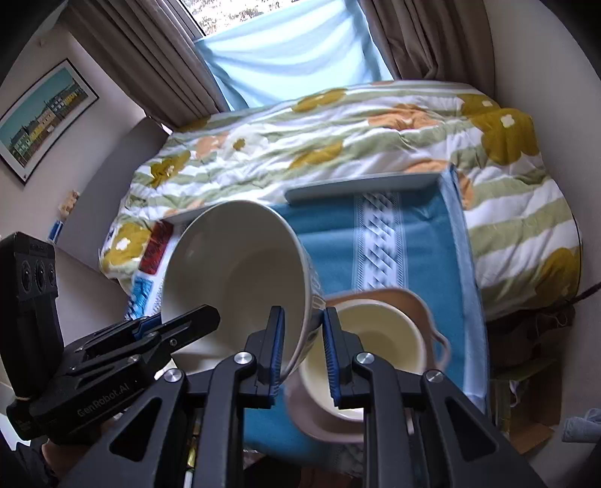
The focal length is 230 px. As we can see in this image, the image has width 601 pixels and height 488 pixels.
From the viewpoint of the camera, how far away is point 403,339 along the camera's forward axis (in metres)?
0.169

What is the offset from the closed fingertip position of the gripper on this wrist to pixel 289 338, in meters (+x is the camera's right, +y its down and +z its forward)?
(-0.008, 0.013, 0.005)

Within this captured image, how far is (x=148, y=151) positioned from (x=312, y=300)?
4.888 ft

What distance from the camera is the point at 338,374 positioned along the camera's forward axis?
69 millimetres

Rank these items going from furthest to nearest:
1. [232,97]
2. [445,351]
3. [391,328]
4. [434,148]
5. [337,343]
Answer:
[232,97], [434,148], [391,328], [445,351], [337,343]

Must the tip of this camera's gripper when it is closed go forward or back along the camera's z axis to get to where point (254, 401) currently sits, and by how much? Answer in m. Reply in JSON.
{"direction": "back", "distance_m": 0.067}

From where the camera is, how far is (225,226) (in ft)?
0.465

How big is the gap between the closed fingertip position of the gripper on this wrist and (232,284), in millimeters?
59

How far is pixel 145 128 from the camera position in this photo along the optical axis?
3.403ft

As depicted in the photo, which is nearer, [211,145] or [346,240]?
[346,240]

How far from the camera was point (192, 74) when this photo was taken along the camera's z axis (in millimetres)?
913

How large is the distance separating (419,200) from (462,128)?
0.448 meters

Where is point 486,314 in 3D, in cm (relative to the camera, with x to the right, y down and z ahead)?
(41.1, 12.9, 38.0)

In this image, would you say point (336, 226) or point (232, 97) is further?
point (232, 97)

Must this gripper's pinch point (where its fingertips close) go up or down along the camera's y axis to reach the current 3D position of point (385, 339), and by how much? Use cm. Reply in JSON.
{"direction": "down", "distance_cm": 3.6}

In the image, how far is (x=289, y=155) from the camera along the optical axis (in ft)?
2.319

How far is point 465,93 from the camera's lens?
54.0 cm

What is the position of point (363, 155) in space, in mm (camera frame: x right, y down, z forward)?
(163, -265, 551)

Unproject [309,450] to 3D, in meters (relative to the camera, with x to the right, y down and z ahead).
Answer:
(0.009, 0.209, 0.183)

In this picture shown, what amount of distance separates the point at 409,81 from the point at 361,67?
1.163ft

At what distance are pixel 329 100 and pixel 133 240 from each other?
947 mm

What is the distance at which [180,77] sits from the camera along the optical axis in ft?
3.018

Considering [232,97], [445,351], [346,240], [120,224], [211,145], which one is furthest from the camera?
[232,97]

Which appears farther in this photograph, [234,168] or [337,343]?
[234,168]

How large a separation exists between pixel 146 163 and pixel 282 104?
0.754 meters

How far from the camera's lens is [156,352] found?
94 millimetres

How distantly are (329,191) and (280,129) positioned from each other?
0.629m
